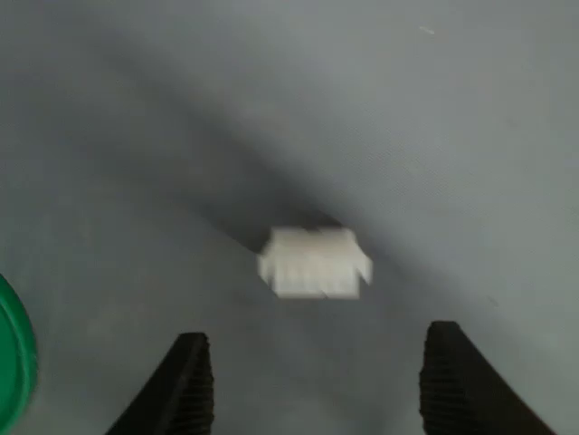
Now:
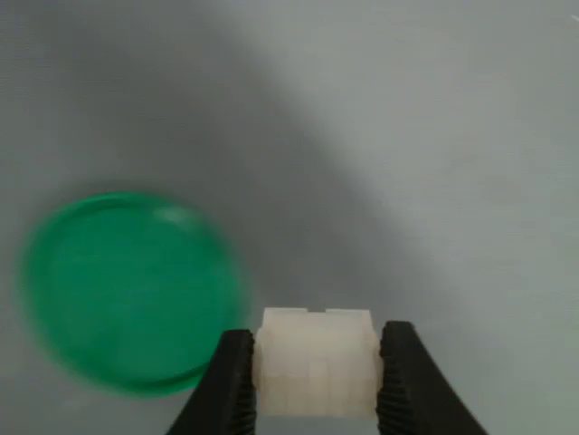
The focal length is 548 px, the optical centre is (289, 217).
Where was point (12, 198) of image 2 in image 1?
out of view
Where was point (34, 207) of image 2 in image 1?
out of view
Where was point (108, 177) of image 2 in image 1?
out of view
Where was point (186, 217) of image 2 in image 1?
out of view
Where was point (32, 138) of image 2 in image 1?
out of view
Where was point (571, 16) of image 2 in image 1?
out of view
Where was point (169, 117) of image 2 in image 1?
out of view
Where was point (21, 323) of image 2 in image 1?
out of view
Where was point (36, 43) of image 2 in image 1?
out of view
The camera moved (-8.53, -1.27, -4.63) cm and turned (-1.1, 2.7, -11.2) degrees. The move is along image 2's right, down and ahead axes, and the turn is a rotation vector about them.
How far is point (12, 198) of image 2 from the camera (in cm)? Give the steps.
Same point in image 1: out of view, so can't triangulate
Depth ≈ 20.6 cm
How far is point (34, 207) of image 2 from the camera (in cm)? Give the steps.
Same point in image 1: out of view, so can't triangulate
Depth ≈ 20.8 cm
